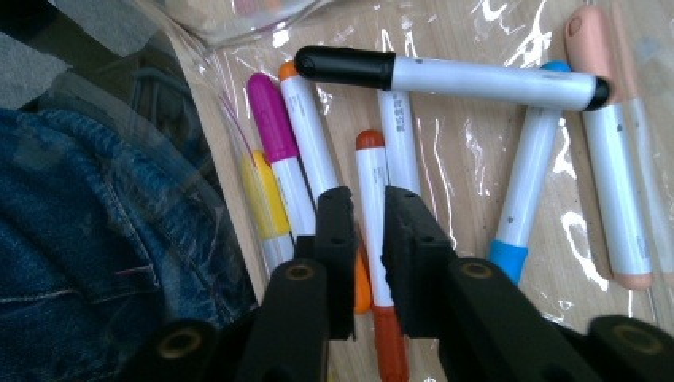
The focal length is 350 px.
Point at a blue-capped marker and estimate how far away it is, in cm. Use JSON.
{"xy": [509, 250], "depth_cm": 16.6}
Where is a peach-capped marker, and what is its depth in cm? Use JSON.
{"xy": [588, 27], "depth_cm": 15.7}
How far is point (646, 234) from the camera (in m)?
0.162
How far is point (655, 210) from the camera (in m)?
0.171
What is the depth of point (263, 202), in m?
0.183
